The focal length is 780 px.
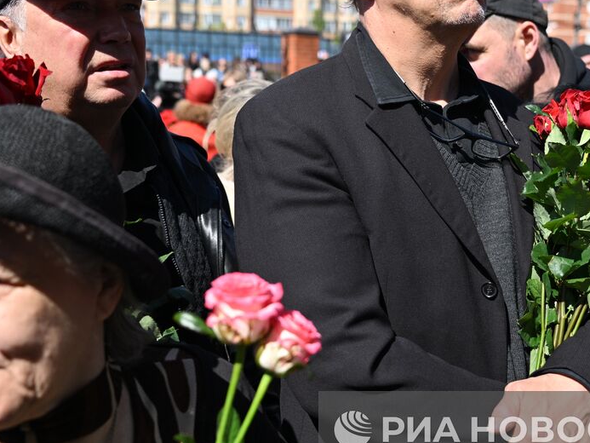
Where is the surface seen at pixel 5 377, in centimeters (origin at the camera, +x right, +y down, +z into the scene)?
(-43, 23, 119)

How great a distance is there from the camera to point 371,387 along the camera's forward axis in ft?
5.70

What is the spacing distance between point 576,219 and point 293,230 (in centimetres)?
72

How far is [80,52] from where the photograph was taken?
7.20 feet

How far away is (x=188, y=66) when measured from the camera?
30.4 metres

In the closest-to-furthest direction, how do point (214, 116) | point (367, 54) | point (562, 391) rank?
point (562, 391), point (367, 54), point (214, 116)

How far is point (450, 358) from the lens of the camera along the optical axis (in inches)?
74.1

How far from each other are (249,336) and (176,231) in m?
1.31

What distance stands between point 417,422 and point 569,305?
0.56 m

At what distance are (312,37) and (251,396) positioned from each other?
73.5 ft

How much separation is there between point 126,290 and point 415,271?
77 cm

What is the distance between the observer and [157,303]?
172 cm

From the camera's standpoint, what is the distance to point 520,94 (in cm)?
429

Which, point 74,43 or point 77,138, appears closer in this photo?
point 77,138

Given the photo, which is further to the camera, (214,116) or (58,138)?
(214,116)

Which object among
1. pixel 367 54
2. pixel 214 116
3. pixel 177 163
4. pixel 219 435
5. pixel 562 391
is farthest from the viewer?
pixel 214 116

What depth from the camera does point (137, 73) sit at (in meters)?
2.31

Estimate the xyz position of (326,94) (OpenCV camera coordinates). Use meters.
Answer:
(0.08, -0.33, 2.02)

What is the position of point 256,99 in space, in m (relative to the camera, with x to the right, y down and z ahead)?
(-0.10, -0.32, 2.03)

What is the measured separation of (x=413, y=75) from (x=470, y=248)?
1.65ft

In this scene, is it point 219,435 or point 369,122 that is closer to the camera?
point 219,435

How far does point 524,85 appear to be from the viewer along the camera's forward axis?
13.9 feet

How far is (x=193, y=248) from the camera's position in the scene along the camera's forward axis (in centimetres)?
237
